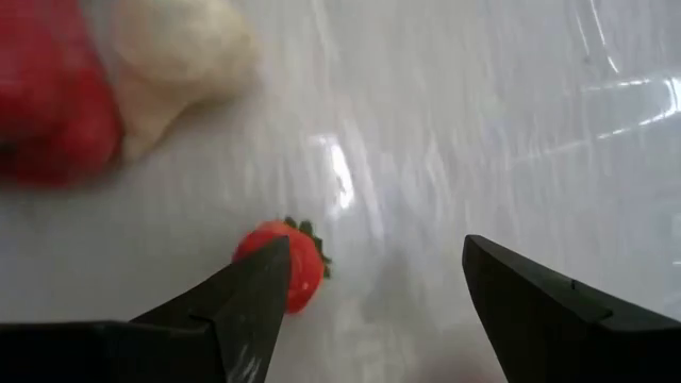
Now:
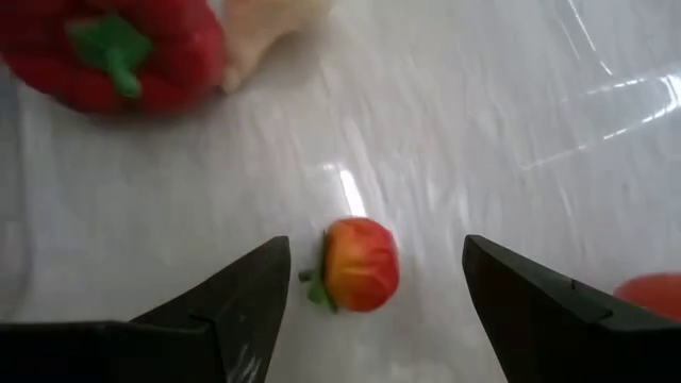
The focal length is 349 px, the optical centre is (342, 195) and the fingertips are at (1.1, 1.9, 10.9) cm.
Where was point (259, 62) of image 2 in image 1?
[163, 133]
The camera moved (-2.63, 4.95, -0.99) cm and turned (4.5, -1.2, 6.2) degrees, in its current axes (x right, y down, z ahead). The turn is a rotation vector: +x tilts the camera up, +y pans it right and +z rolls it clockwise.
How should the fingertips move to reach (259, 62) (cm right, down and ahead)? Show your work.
In image 1: (163, 133)
Lens distortion: small
Corrected for the turn = (163, 133) rotated by (-4.5, 1.2, -6.2) degrees = (170, 180)
Parallax in y = 180 - 62 = 118 px
Pixels from centre = 180 - 195 = -15 px
Depth = (focal length · move down - pixels from centre · move ahead) / parallax = (349 · 4.95 - (-15) · (-0.99)) / 118 = (1727.55 - 14.85) / 118 = 1712.7 / 118 = 14.5 cm
Right of the camera = (x - centre x) · depth / focal length = (259 - 342) · 14.5 / 349 = -3.4 cm
Down from the camera = (y - centre y) · depth / focal length = (62 - 195) · 14.5 / 349 = -5.5 cm
From the fingertips = (right, down, depth) - fingertips = (-3.4, -5.5, 14.5) - (1.1, 1.9, 10.9) = (-4.5, -7.4, 3.6) cm
Would closing now pinch that exact spot? no
